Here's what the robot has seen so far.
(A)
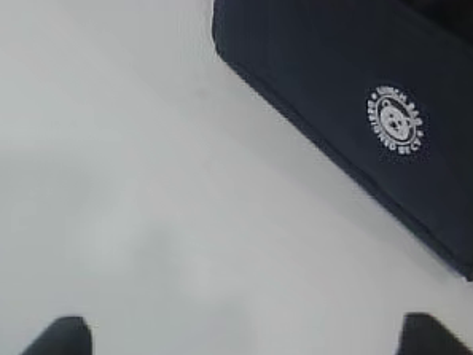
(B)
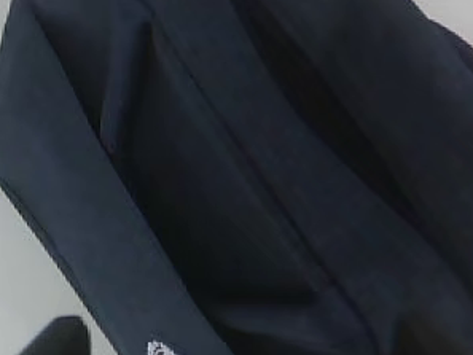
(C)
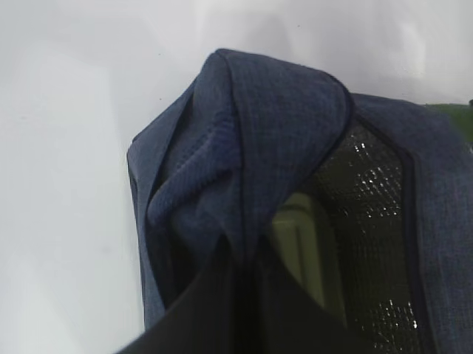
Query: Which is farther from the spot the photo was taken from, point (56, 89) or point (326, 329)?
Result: point (56, 89)
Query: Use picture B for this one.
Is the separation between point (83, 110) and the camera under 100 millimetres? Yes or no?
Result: no
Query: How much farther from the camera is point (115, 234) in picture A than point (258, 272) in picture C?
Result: 313 millimetres
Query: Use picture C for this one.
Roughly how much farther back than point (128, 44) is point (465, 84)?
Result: 55 millimetres
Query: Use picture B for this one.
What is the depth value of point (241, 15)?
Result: 264 millimetres
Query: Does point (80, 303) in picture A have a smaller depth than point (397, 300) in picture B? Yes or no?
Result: no
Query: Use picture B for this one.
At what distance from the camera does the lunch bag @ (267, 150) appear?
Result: 227 millimetres
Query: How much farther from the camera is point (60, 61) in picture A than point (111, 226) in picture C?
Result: 179 millimetres
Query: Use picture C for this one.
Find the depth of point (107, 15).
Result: 329 millimetres
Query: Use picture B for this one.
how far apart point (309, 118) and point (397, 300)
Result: 71 millimetres
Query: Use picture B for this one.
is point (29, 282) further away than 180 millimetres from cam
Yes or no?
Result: yes
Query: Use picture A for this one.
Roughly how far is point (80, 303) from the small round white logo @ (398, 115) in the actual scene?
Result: 177 millimetres
